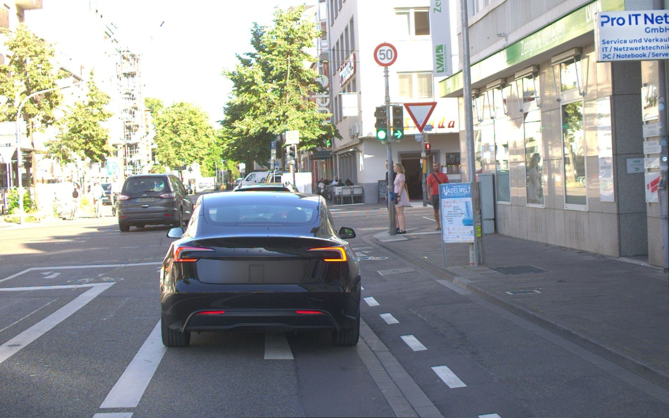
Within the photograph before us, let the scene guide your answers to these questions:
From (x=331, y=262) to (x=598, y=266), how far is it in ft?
27.4

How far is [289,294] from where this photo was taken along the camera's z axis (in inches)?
397

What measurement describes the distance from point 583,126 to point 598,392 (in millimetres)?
12445

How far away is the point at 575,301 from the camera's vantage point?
13.2 metres

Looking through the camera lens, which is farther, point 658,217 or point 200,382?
point 658,217

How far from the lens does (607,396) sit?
8076 millimetres

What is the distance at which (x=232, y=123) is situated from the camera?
7666 centimetres

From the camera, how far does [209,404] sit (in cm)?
852

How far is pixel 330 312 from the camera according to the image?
33.0ft

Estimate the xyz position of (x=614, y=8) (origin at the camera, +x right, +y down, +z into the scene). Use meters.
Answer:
(3.79, -2.63, 16.04)

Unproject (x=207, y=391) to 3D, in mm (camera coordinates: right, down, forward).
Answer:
(-956, 1415, 9111)

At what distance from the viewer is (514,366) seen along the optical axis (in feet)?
31.9

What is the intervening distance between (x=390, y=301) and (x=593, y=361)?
609cm

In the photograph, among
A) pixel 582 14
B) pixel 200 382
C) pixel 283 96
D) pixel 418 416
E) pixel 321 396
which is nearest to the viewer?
pixel 418 416

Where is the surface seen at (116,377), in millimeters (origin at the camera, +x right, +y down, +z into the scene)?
(-1768, 1409, 9800)

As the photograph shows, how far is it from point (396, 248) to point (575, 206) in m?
5.10

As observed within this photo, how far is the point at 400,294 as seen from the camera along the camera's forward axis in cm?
1598

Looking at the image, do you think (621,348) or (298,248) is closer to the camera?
(621,348)

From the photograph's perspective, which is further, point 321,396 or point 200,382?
point 200,382

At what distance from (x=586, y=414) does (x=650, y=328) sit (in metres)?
3.43

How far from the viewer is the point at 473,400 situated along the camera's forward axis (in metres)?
8.39

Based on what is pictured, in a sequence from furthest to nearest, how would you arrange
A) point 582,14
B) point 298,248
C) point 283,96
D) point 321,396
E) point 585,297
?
1. point 283,96
2. point 582,14
3. point 585,297
4. point 298,248
5. point 321,396

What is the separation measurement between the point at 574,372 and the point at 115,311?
733 centimetres
